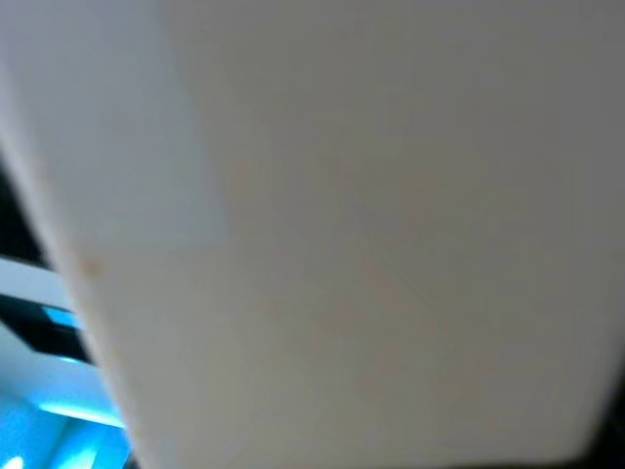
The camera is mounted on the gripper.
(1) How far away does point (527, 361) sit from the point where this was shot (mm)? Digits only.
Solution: 47
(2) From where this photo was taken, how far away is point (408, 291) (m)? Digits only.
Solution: 0.042
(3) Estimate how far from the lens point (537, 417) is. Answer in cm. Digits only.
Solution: 5.2
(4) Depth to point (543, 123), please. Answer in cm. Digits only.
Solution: 3.3
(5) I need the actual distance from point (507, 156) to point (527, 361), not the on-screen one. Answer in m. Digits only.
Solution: 0.026
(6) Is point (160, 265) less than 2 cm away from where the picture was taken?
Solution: No.
